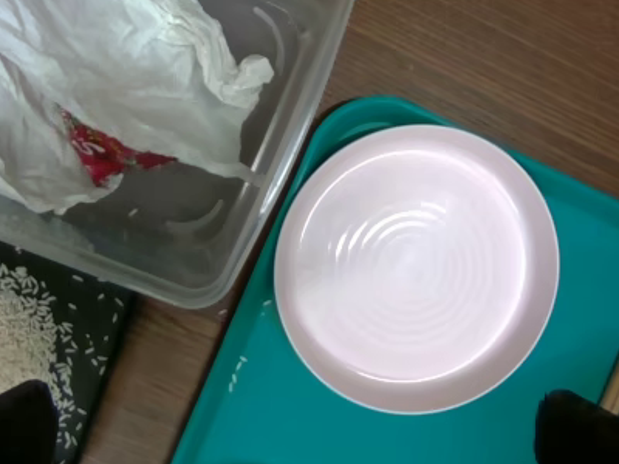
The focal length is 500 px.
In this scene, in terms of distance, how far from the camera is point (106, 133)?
9.80 inches

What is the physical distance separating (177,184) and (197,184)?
12 mm

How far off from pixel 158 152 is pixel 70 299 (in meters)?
0.125

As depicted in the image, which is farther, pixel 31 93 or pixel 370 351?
pixel 370 351

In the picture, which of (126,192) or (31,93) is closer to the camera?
(31,93)

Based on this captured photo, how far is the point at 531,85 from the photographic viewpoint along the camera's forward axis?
0.343m

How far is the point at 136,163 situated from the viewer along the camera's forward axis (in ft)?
0.892

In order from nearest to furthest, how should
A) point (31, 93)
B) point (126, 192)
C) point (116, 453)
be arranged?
1. point (31, 93)
2. point (126, 192)
3. point (116, 453)

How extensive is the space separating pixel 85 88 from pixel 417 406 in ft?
0.913

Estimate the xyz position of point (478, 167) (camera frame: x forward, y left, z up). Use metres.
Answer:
(0.324, -0.108, 0.041)

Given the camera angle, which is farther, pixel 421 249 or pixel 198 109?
pixel 421 249

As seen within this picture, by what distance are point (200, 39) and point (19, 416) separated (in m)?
0.246

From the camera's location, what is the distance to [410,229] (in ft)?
1.102

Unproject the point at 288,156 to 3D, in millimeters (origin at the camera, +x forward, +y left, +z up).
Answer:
(227, 10, 34)

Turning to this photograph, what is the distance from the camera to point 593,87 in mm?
347

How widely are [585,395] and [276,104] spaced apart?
0.987 ft

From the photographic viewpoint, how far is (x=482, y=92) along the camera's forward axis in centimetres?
33.9

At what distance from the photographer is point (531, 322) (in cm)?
33.8

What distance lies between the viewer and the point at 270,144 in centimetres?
31.9

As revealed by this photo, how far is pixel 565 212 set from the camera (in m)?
0.349

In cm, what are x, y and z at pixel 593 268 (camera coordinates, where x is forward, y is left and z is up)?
(35.6, -20.0, -2.6)

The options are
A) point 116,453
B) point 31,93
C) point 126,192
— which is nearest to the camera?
point 31,93

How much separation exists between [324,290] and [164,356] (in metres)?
0.114
